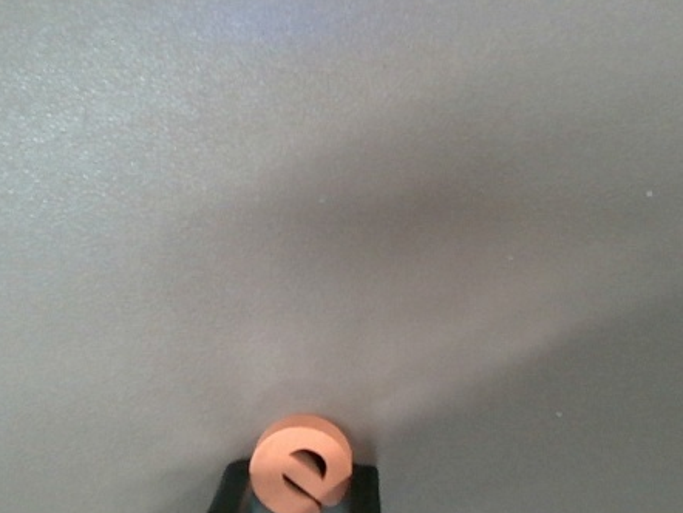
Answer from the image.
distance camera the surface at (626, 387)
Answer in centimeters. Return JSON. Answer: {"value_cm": 15.0}
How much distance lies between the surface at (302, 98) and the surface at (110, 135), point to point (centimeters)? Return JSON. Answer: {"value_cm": 4.6}
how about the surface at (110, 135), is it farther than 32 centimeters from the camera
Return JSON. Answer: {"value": false}
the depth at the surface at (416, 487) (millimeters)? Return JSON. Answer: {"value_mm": 155}
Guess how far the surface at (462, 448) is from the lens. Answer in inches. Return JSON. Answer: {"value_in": 6.0}
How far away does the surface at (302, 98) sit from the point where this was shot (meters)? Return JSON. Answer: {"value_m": 0.139}
